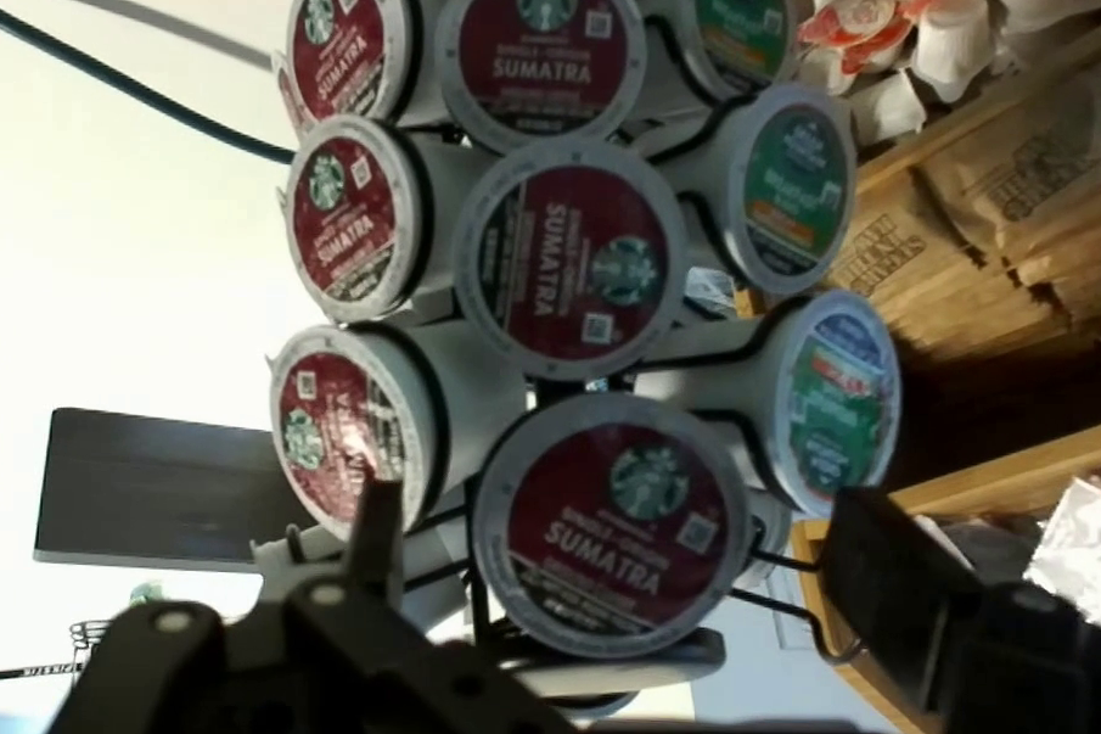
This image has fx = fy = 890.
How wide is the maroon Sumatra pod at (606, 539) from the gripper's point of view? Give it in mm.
Approximately 49 mm.
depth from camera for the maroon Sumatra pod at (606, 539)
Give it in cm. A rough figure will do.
Approximately 16 cm.
